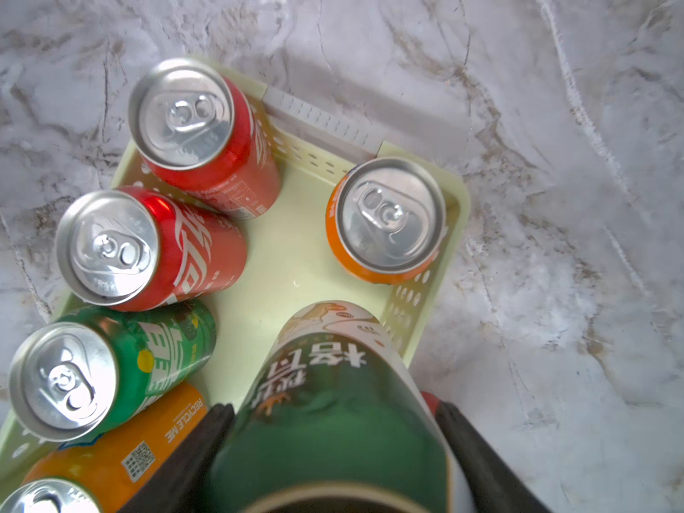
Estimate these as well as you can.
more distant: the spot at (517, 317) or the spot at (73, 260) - The spot at (517, 317)
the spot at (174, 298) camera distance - 165 millimeters
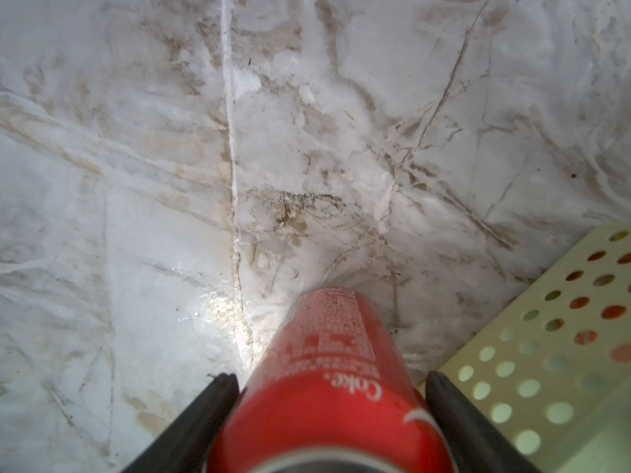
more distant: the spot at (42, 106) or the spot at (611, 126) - The spot at (42, 106)
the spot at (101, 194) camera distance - 174 millimeters
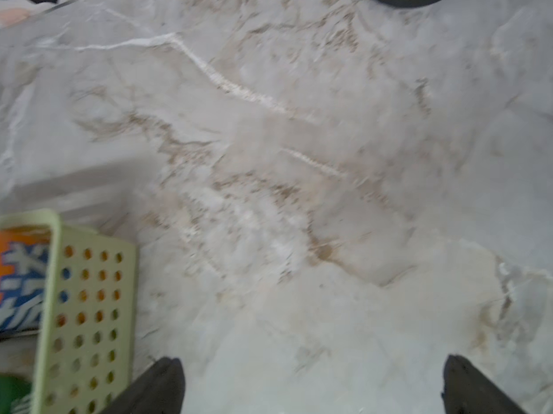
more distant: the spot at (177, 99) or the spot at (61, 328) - The spot at (177, 99)
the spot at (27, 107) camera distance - 418 millimeters
